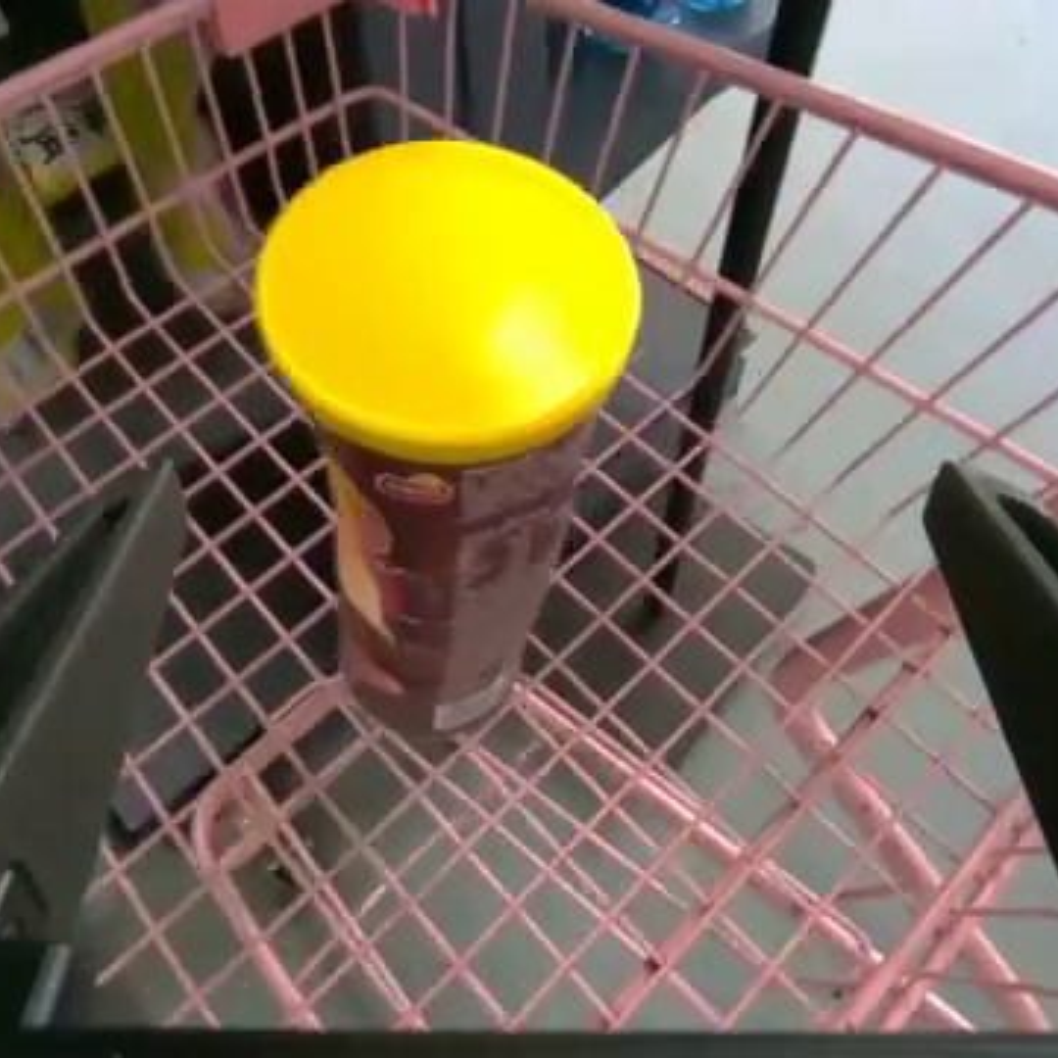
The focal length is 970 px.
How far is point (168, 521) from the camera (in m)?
0.123
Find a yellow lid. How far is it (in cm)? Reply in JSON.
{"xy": [451, 295], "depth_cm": 18.8}
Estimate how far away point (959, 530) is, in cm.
11.9
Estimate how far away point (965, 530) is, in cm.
11.7
